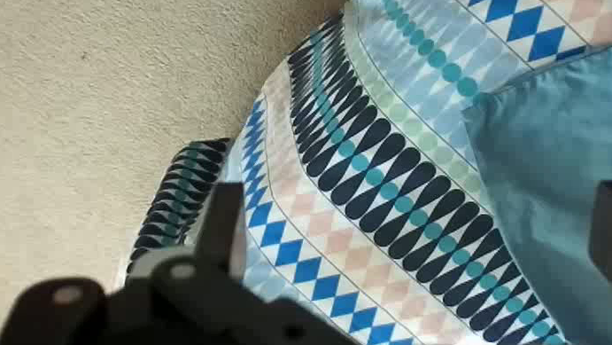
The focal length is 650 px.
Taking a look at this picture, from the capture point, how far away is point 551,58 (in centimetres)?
53.9

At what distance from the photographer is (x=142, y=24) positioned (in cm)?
122.2

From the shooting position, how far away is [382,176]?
604 mm

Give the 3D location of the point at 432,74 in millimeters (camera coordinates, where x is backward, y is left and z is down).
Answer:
(-577, -113, -87)

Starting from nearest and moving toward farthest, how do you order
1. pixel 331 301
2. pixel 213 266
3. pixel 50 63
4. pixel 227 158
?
1. pixel 213 266
2. pixel 331 301
3. pixel 227 158
4. pixel 50 63

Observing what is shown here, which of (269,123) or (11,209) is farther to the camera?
(11,209)

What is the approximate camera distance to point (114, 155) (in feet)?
4.390

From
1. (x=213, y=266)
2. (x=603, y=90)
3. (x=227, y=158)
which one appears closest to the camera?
(x=213, y=266)

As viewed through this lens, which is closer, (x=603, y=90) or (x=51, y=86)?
(x=603, y=90)

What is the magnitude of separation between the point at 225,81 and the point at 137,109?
195 millimetres

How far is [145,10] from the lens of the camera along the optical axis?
121.1 centimetres

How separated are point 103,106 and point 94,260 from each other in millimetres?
359

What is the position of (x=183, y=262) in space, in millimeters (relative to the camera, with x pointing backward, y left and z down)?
(-120, 22, 16)

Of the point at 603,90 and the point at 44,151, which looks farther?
the point at 44,151

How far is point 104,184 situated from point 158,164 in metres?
0.133

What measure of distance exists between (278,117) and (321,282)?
0.658 ft

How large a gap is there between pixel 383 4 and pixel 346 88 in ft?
0.321

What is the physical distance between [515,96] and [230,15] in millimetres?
750

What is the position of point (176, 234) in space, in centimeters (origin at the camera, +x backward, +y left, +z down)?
(-84.1, 16.6, 7.9)

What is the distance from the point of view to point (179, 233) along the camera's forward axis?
0.840 m

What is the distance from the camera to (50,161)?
1.366m

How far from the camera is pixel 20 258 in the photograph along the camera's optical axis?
4.817 ft

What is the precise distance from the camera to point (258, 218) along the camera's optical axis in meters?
0.670
